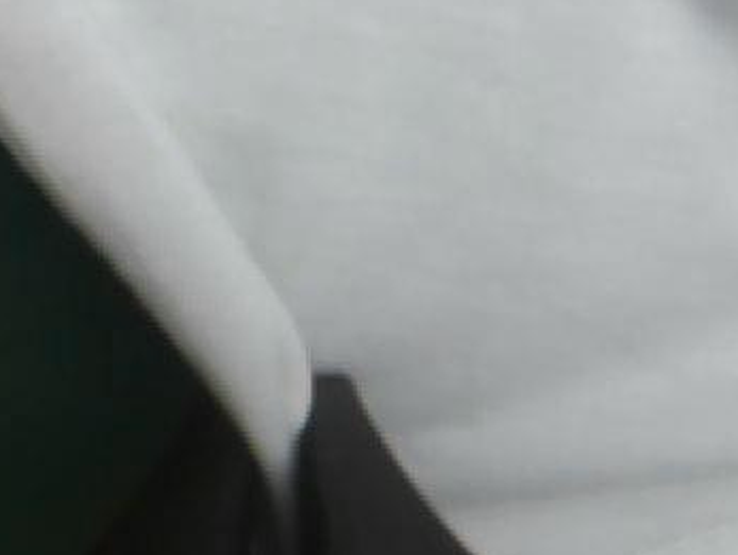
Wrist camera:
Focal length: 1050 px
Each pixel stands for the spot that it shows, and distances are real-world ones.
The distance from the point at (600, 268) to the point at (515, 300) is 10 mm.
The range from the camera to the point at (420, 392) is 124 mm.
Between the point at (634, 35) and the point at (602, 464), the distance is 51 mm.
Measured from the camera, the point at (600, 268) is 123 mm away.
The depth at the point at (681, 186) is 122 mm.
